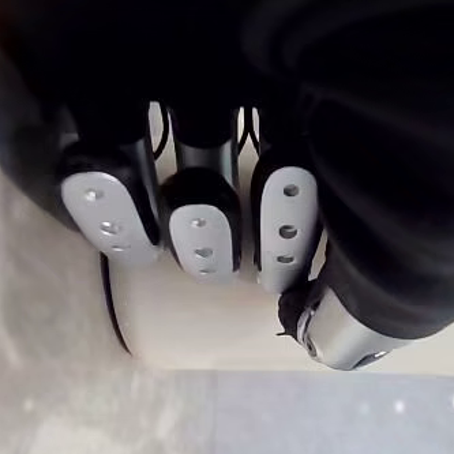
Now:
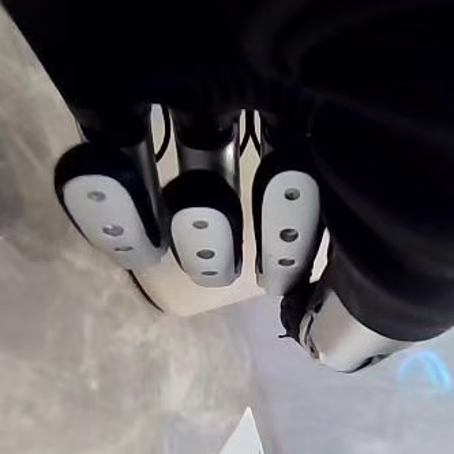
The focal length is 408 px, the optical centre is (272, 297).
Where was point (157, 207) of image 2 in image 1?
on the gripper
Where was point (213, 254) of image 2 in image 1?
on the gripper
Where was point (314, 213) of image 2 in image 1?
on the gripper
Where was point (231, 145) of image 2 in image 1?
on the gripper
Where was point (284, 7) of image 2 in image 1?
on the gripper
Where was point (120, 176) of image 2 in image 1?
on the gripper
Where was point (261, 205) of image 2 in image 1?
on the gripper
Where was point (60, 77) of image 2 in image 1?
on the gripper
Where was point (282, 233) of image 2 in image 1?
on the gripper
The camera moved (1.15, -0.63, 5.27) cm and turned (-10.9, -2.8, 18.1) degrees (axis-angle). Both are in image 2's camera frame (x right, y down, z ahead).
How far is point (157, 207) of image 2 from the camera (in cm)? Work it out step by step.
Same point in image 1: it moves with the camera, so can't triangulate
Depth ≈ 10.7 cm
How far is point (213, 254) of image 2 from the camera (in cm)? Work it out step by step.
Same point in image 1: it moves with the camera, so can't triangulate
Depth ≈ 11.8 cm
